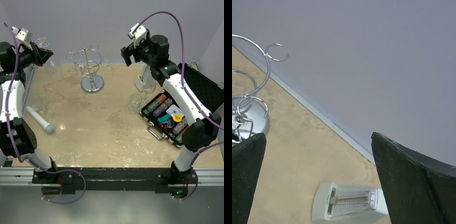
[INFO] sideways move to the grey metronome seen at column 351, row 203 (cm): 6 right
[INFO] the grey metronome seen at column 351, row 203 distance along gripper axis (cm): 1
